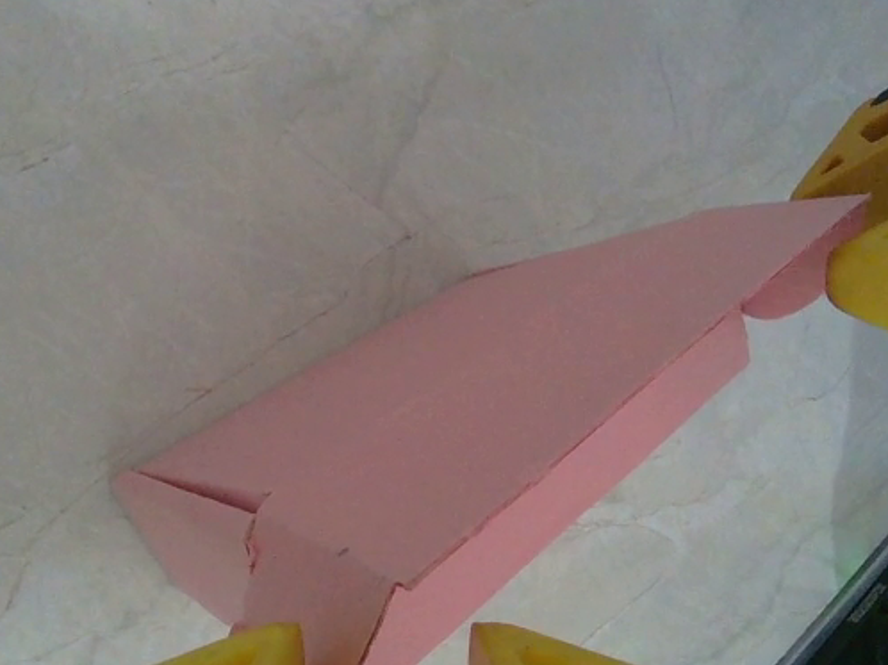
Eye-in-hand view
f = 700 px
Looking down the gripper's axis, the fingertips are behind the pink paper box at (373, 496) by 2.5 cm.
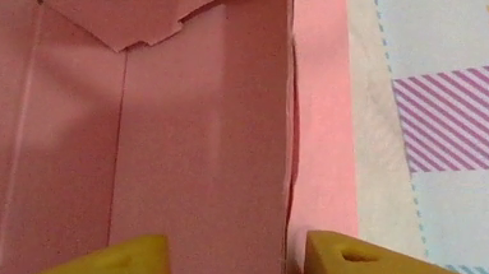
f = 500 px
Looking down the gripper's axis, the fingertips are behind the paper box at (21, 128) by 7.7 cm.
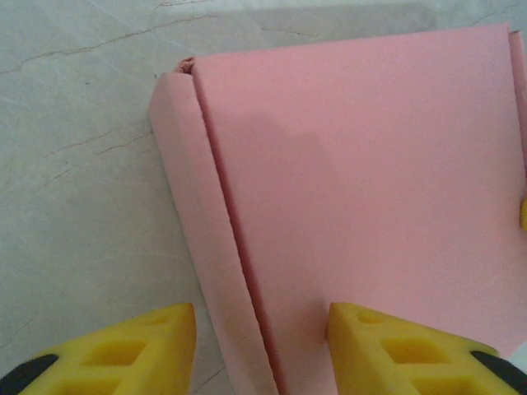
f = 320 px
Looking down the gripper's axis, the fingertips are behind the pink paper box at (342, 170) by 2.6 cm.
